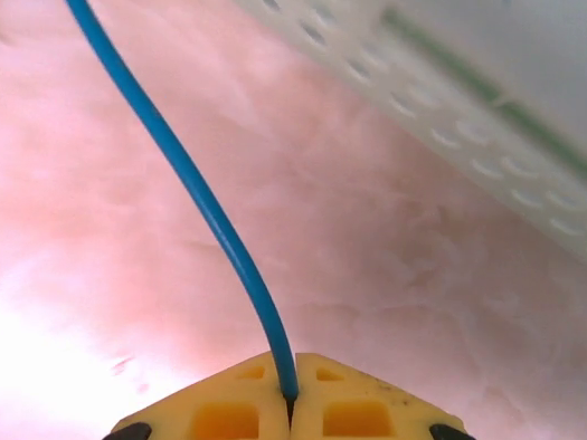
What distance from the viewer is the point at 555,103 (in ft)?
0.47

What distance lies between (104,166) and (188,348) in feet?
0.20

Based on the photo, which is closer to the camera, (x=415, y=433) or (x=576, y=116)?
(x=415, y=433)

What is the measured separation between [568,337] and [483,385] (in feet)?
0.11

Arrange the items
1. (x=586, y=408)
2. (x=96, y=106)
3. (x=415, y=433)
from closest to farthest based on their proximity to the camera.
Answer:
(x=415, y=433), (x=96, y=106), (x=586, y=408)

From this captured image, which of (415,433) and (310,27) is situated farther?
(310,27)

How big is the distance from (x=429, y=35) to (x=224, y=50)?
6.5cm

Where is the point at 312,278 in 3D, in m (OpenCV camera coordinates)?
(0.006, 0.018, 0.140)

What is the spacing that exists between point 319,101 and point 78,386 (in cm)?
11.4

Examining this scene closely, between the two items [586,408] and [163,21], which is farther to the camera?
[586,408]

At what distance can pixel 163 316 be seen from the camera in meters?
0.13

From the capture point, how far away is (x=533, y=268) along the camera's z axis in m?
0.15

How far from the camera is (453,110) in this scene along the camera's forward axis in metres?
0.14

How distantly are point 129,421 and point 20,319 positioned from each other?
0.09 meters

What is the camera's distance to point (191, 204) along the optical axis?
5.27 inches

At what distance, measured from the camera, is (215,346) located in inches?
5.38

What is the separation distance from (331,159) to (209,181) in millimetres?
39

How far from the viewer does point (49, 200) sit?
12.9 centimetres

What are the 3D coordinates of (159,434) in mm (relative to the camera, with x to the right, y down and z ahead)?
(-19, 30, 62)

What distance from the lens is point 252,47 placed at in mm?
133

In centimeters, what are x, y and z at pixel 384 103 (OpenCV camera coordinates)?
(2.9, -3.7, 13.8)

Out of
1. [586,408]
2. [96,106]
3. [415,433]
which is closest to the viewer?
[415,433]

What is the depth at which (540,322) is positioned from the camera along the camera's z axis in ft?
0.49
